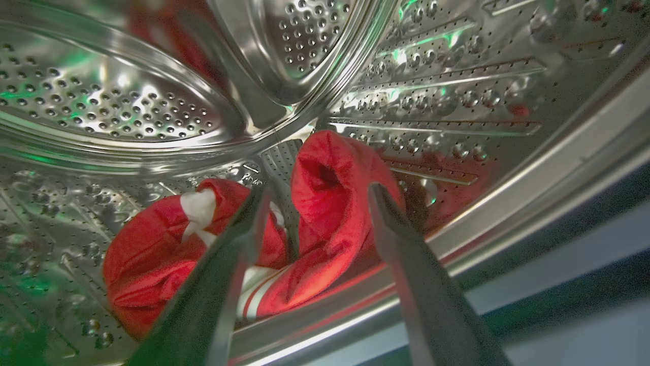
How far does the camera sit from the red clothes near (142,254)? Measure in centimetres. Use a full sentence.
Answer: The range from the camera to the red clothes near (142,254) is 22.4 centimetres.
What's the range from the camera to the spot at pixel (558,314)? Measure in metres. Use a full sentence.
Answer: Measured from the camera, the spot at pixel (558,314) is 0.100 metres away.
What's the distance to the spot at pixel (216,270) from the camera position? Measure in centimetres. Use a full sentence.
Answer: Measured from the camera, the spot at pixel (216,270) is 7.0 centimetres away.
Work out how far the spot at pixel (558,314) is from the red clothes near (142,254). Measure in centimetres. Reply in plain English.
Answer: Straight-line distance, the spot at pixel (558,314) to the red clothes near (142,254): 29.1 centimetres.
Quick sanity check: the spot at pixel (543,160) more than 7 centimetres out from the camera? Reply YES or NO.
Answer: YES
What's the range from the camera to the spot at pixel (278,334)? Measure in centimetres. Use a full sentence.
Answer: The camera is separated from the spot at pixel (278,334) by 16.9 centimetres.
